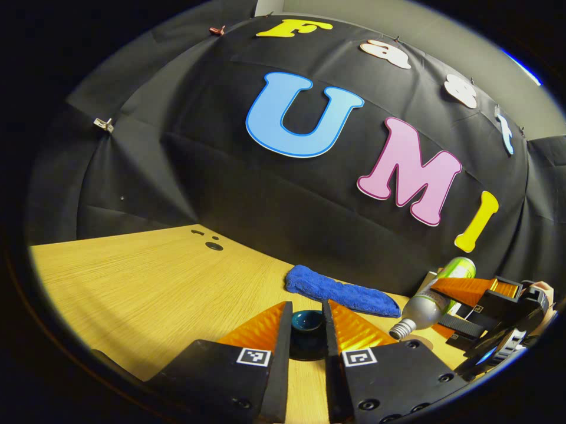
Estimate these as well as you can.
(1) At what distance from the camera does the wooden table near (x=155, y=282) appear? Use cm. Leave out the unit.
Solution: 23.5
(2) From the camera's viewpoint, is the folded blue cloth near (x=341, y=290) closer in than the small dark teal teacup lid near (x=307, y=325)?
Solution: no
(3) How far are the folded blue cloth near (x=341, y=290) and the wooden table near (x=155, y=282) from each other? Use cm. Leave out the unit.
Solution: 43.5
(4) camera to the spot at (x=220, y=153) distance pls
Use cm. Leave out the unit.
Solution: 55.6
